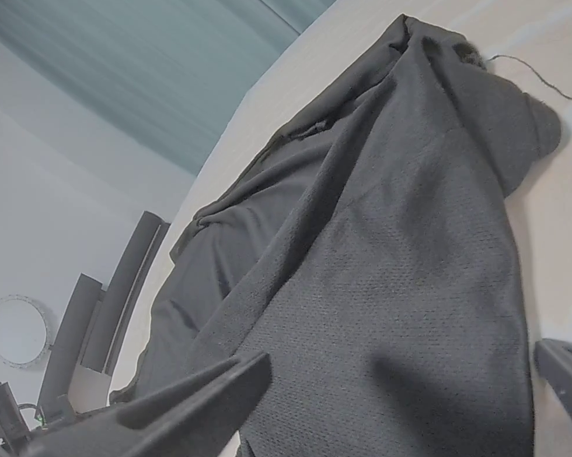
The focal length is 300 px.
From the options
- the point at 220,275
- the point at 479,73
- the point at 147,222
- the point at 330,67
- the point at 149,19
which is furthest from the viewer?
the point at 147,222

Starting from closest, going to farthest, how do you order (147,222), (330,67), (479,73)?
(479,73) < (330,67) < (147,222)

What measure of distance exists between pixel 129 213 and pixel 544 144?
2728 millimetres

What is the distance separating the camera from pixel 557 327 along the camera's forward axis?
0.062 m

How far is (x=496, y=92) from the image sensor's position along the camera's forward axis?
0.106m

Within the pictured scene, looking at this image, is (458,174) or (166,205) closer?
(458,174)

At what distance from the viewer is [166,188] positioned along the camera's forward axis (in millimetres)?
2641

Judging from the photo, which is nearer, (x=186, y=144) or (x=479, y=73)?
(x=479, y=73)

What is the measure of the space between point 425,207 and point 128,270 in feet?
8.133

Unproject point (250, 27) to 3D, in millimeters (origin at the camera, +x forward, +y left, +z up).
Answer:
(1542, 268, 1100)

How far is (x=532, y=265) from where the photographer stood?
0.076 metres

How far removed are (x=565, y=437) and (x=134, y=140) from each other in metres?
2.957

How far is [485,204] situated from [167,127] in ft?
8.546

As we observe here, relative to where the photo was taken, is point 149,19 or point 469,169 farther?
point 149,19

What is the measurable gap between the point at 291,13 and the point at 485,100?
1687 mm

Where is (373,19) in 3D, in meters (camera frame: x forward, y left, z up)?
(0.374, -0.110, 0.308)

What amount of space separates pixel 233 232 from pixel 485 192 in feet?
0.988

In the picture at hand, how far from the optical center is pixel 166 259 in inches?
31.58

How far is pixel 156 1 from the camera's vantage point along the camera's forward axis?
151.8 cm

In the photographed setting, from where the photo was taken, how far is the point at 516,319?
0.240 feet

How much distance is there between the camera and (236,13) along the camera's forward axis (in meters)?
1.489

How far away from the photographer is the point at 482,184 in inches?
3.83

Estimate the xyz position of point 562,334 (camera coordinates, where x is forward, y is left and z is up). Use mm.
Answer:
(60, -75, -33)
